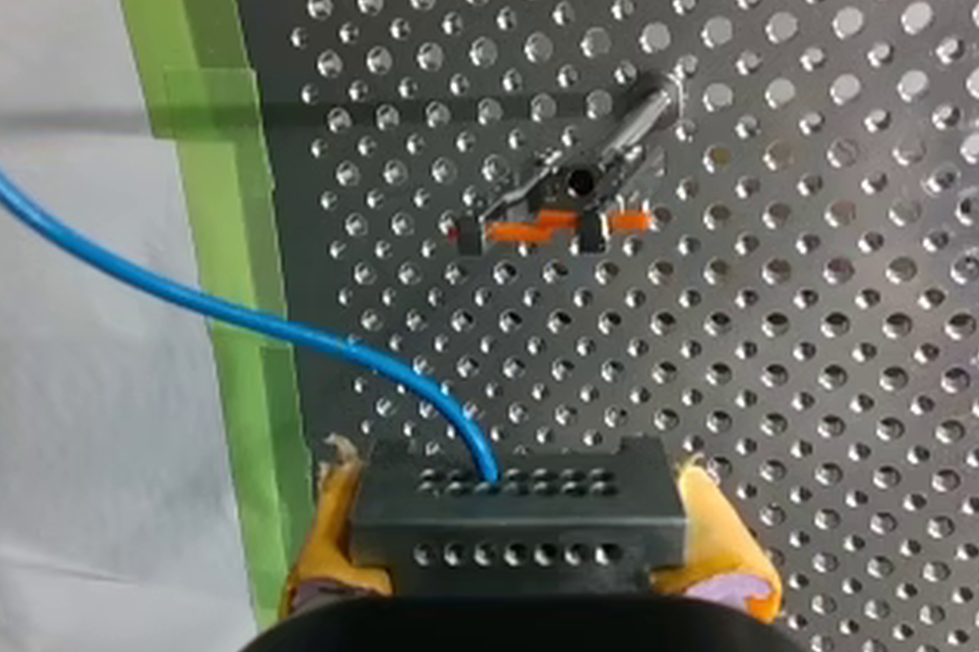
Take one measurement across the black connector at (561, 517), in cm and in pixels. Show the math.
Real size ≈ 4.0 cm
Edge pixels: (353, 520), (683, 516)
Size in the image = √((683 − 353)² + (520 − 516)²) = 330 px
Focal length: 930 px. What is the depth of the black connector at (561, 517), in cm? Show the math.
Depth = focal length × real size ÷ size in the image = 930 × 4.0 ÷ 330 = 11.3 cm
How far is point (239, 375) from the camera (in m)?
0.416
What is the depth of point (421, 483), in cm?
11.9
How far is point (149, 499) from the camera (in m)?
0.473
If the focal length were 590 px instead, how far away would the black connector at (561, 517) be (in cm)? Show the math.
Depth = focal length × real size ÷ size in the image = 590 × 4.0 ÷ 330 = 7.2 cm
